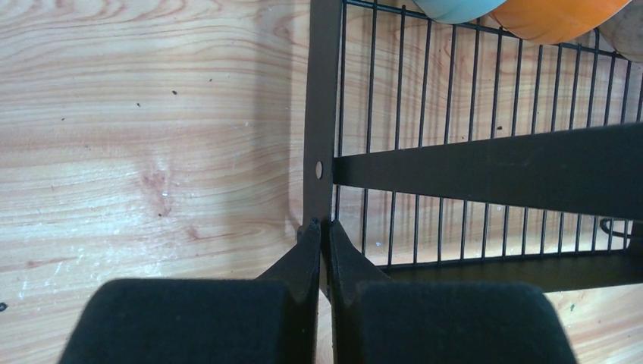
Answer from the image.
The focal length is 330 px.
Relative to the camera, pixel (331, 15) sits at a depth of 15.5 centimetres.
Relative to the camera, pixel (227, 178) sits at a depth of 18.7 centimetres.
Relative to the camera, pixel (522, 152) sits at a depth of 7.4 centimetres.
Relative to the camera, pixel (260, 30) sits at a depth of 18.6 centimetres.
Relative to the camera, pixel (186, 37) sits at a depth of 17.5 centimetres.
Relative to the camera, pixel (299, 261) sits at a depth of 9.5 centimetres.
